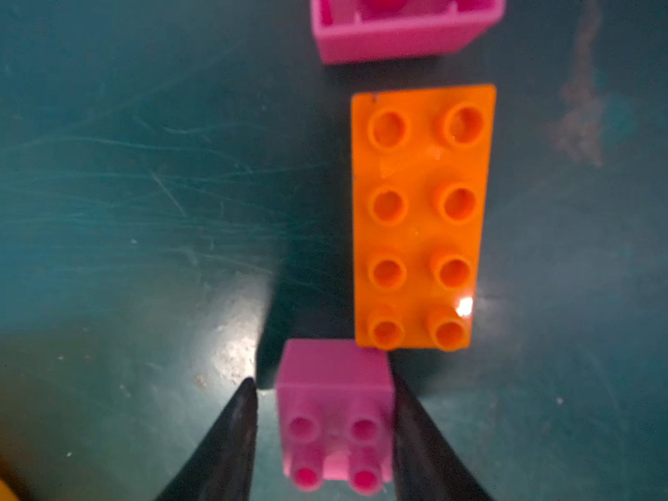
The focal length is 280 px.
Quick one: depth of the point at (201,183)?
The camera is 8.0 centimetres from the point at (201,183).
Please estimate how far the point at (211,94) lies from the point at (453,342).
9.0 centimetres
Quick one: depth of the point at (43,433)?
About 11.2 centimetres.
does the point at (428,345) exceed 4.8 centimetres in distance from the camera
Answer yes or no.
yes
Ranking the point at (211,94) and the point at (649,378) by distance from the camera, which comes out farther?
The point at (649,378) is further.
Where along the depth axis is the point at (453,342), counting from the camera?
It's 7.7 centimetres away.
